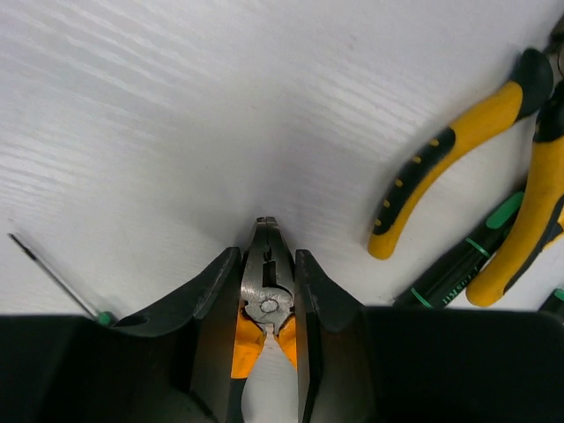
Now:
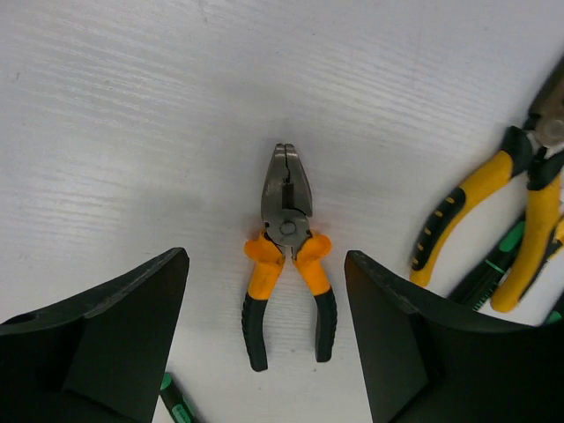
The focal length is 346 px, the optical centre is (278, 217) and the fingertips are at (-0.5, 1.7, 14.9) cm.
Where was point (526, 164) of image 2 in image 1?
[540, 101]
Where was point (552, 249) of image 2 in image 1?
[553, 234]
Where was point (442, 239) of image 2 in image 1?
[418, 193]
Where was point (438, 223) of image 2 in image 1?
[414, 172]
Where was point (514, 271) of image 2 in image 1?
[501, 255]
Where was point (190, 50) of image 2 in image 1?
out of view
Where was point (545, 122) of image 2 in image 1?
out of view
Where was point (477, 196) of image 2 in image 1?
[471, 138]
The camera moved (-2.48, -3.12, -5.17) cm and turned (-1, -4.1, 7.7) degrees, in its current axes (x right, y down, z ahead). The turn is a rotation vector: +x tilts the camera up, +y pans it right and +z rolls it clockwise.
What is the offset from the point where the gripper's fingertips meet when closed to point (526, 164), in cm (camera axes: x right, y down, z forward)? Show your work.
In image 1: (540, 101)
Lens distortion: small
Corrected for the turn = (540, 101) rotated by (1, 4.1, -7.7) degrees = (563, 49)
Shift in y = 49 − 164 = -115 px
Pixels from centre = 49 − 217 = -168 px
Depth = (focal length × move down − pixels from centre × move ahead) / shift = (346 × (-3.12) − (-168) × (-5.17)) / (-115) = (-1079.52 − 868.56) / (-115) = -1948.08 / (-115) = 16.9 cm
Right of the camera ≈ 12.3 cm
Down from the camera ≈ -2.6 cm
From the fingertips = (right, down, depth) − fingertips = (12.3, -2.6, 16.9) − (-0.5, 1.7, 14.9) = (12.8, -4.3, 2.0) cm
Would closing now pinch that exact spot? no
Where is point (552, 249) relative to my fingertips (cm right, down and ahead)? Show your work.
In image 1: (553, 234)
Lens distortion: small
Corrected for the turn = (553, 234) rotated by (1, 4.1, -7.7) degrees = (595, 188)
Shift in y = 188 − 249 = -61 px
Pixels from centre = 188 − 217 = -29 px
Depth = (focal length × move down − pixels from centre × move ahead) / shift = (346 × (-3.12) − (-29) × (-5.17)) / (-61) = (-1079.52 − 149.93) / (-61) = -1229.45 / (-61) = 20.2 cm
Right of the camera ≈ 16.3 cm
Down from the camera ≈ 1.9 cm
From the fingertips = (right, down, depth) − fingertips = (16.3, 1.9, 20.2) − (-0.5, 1.7, 14.9) = (16.8, 0.2, 5.3) cm
Would closing now pinch that exact spot? no
